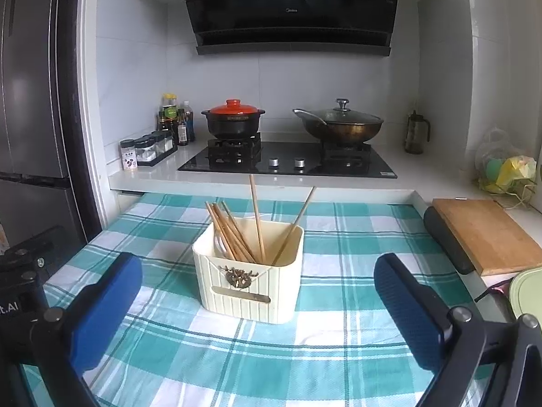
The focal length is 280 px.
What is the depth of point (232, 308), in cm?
42.1
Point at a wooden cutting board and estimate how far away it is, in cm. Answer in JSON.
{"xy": [489, 247], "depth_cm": 40.9}
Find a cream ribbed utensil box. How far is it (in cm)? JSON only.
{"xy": [247, 290], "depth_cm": 39.7}
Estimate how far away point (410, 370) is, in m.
0.285
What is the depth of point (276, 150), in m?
1.176
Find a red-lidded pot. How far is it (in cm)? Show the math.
Position in the image: (232, 120)
Opposite edges: (206, 119), (259, 119)
Size in pixels = 259 - 206 = 53 px
Real size ≈ 20.3 cm
Distance from the camera = focal length · real size / size in pixels = 280 · 20.3 / 53 = 107.2 cm
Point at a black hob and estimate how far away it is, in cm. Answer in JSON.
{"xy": [250, 156], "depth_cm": 106.9}
